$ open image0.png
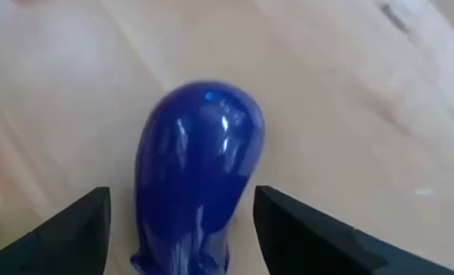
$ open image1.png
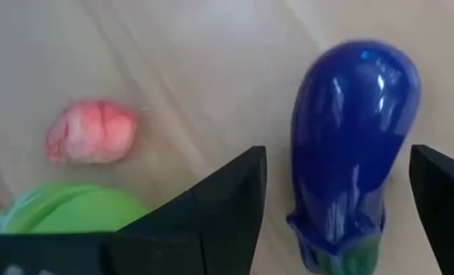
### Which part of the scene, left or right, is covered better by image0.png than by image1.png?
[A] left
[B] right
[B] right

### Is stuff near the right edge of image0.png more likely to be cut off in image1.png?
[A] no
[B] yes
[B] yes

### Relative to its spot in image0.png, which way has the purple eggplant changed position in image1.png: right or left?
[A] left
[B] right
[B] right

